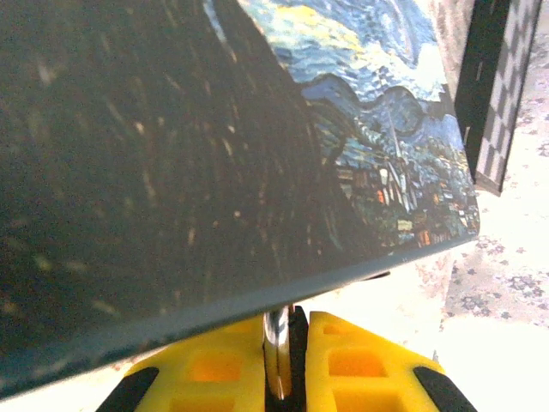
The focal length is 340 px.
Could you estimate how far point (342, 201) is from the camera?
0.066 metres

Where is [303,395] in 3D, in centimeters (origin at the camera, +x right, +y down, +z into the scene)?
(0.5, 3.7, 6.6)

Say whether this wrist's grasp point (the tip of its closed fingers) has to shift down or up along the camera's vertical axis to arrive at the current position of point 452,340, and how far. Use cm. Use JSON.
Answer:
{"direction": "down", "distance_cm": 21.5}

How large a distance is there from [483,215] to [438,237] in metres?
0.618

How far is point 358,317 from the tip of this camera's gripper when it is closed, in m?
0.257

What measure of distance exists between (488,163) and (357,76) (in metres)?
0.447

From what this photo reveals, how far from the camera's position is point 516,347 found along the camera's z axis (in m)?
0.562

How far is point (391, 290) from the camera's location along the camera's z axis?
0.377m

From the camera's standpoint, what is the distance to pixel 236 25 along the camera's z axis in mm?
54

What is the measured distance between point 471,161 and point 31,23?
45.2cm

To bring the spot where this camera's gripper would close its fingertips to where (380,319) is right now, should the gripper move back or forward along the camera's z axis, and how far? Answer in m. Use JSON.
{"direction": "forward", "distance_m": 0.275}

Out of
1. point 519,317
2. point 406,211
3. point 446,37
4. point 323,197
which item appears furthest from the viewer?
point 519,317

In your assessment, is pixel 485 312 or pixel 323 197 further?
pixel 485 312

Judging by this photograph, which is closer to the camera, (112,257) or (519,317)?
(112,257)

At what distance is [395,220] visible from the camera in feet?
0.256

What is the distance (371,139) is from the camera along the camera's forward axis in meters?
0.077

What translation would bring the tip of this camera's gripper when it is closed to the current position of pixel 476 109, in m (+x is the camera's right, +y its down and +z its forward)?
(0.238, -0.153, 0.311)

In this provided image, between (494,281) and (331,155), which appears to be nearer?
(331,155)

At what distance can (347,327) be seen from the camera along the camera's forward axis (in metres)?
0.080

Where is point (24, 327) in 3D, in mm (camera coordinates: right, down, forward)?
(-25, 12, 33)

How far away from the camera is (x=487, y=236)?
0.608m

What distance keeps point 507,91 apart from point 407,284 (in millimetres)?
300

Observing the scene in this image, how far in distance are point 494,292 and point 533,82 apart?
1.237 feet

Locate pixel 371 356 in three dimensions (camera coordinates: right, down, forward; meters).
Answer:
(0.019, 0.031, 0.070)

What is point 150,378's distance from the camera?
0.060 meters

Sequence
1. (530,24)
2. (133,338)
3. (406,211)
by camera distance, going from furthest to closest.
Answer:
(530,24) → (406,211) → (133,338)

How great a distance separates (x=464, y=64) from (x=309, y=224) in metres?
0.461
